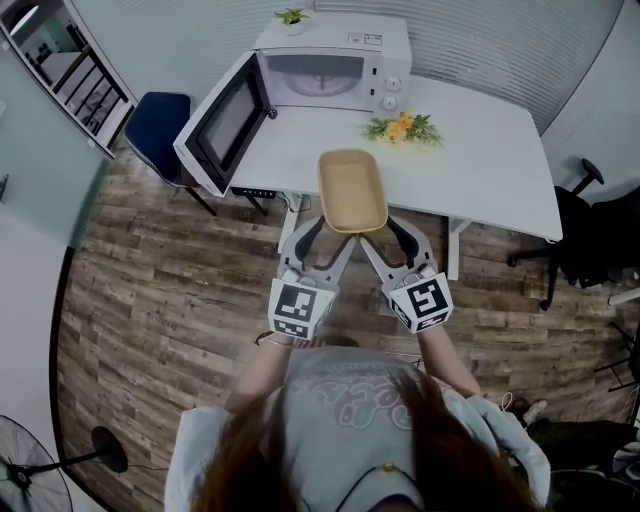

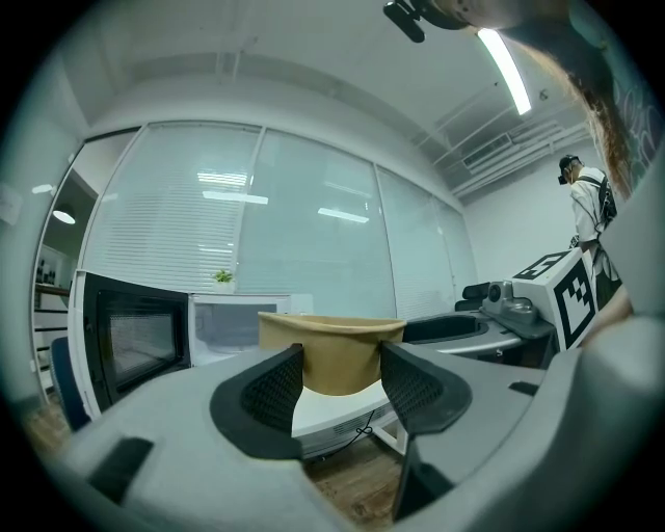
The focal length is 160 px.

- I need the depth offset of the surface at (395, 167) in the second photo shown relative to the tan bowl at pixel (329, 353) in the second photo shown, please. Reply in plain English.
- The camera's distance to the surface at (395, 167) in the second photo shown is greater than its distance to the tan bowl at pixel (329, 353) in the second photo shown by 1.481 meters.
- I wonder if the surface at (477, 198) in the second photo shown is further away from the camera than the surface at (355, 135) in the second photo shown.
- Yes.
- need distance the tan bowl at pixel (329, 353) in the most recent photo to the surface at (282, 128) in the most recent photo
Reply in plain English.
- The segment joining the tan bowl at pixel (329, 353) in the most recent photo and the surface at (282, 128) in the most recent photo has a length of 1.572 meters.
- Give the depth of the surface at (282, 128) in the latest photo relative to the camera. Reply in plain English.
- The surface at (282, 128) in the latest photo lies at roughly 1.010 meters from the camera.
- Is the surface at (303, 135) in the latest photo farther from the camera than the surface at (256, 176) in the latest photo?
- Yes.
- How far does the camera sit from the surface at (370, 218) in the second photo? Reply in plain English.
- The surface at (370, 218) in the second photo has a depth from the camera of 1.197 meters.
